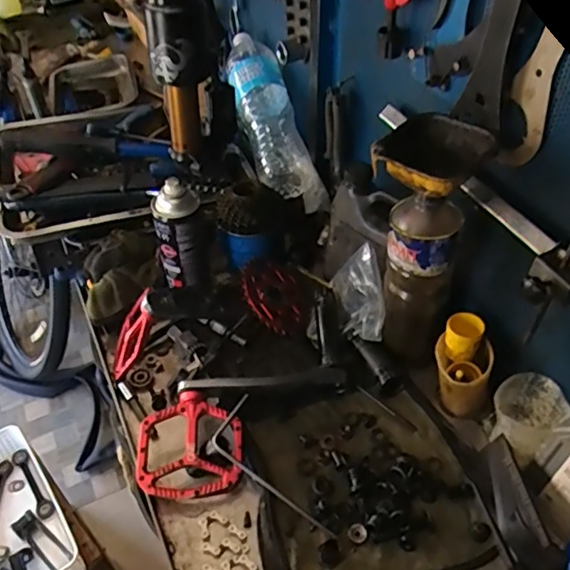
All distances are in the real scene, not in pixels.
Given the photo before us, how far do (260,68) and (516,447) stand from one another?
0.68 m

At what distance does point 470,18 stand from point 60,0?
150.9cm

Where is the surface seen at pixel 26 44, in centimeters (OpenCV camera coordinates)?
(-67.6, -62.7, 145.7)

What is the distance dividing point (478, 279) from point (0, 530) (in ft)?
3.16

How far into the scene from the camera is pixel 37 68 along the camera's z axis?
4.874ft

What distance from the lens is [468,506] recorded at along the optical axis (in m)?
0.59

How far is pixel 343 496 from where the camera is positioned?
0.61 metres

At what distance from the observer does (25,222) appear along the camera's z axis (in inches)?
33.01

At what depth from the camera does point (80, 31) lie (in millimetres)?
1483

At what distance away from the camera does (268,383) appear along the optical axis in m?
0.66

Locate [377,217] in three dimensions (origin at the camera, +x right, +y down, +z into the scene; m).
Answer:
(0.115, -0.084, 0.694)

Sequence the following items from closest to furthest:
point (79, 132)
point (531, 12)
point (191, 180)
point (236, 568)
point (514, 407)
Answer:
point (531, 12) → point (236, 568) → point (514, 407) → point (191, 180) → point (79, 132)

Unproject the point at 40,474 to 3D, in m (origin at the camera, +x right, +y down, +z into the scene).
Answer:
(-0.486, 0.377, 1.111)

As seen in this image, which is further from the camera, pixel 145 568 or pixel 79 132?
pixel 145 568

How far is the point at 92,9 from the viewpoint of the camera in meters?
1.67

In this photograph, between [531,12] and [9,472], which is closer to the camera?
[531,12]

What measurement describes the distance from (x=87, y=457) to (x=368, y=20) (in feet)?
4.37

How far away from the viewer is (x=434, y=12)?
1.785ft

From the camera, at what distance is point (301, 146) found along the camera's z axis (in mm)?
928

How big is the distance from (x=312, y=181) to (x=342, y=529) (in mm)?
514

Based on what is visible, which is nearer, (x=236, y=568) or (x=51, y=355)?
(x=236, y=568)

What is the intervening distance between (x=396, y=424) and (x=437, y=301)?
0.15 m

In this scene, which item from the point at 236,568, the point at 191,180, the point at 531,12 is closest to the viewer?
the point at 531,12
